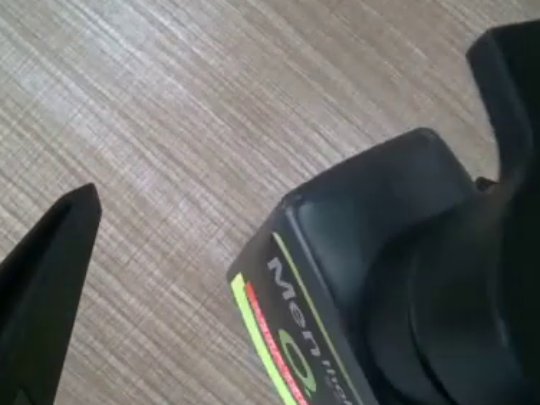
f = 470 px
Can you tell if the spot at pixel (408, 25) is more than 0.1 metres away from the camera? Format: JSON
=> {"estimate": true}
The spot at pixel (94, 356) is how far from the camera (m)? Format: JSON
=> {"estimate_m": 0.174}
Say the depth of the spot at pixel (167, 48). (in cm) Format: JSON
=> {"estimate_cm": 19.0}
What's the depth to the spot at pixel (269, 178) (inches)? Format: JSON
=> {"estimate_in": 7.4}
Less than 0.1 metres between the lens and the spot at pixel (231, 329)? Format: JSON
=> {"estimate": false}
